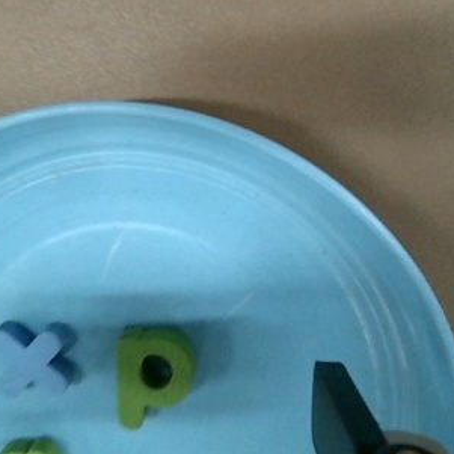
<question>Which side of the blue plate at pixel (97, 217) do I nudge, right or left, so it ends up closer to the middle of the image?</question>
<answer>left</answer>
<question>To move the blue plate at pixel (97, 217) toward the middle of the image, do I slide it right or left?</question>
<answer>right</answer>
